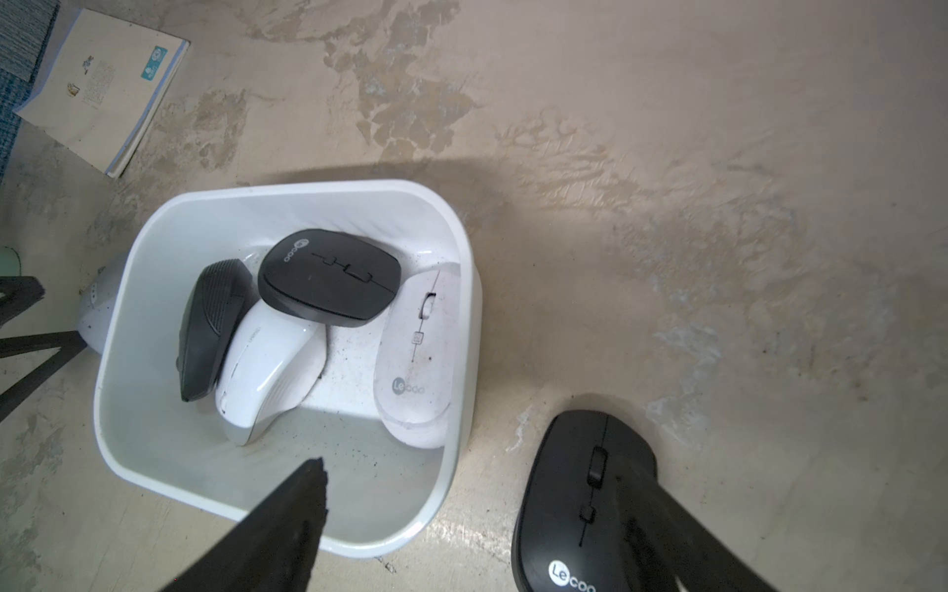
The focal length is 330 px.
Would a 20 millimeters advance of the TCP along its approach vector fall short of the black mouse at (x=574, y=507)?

Yes

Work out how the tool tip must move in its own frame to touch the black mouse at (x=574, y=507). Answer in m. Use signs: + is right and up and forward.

(+0.05, -0.07, +0.04)

